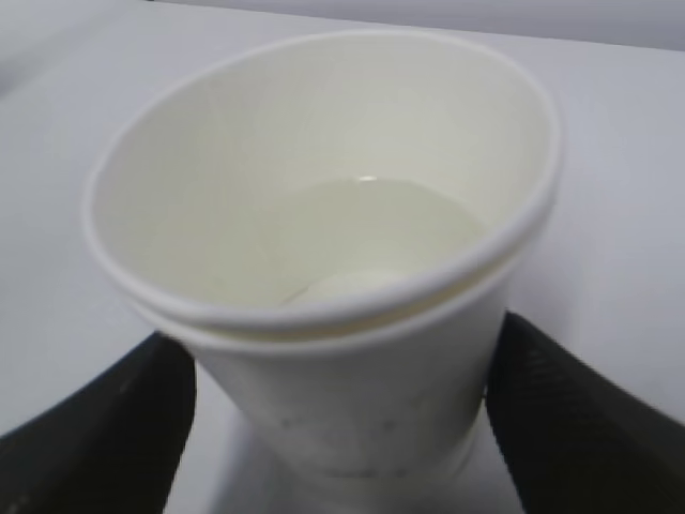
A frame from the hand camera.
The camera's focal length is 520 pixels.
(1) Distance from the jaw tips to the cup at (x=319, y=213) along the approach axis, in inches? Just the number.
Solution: 1.2
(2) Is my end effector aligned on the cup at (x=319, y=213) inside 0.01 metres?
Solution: no
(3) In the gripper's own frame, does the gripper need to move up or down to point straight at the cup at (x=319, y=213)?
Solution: up
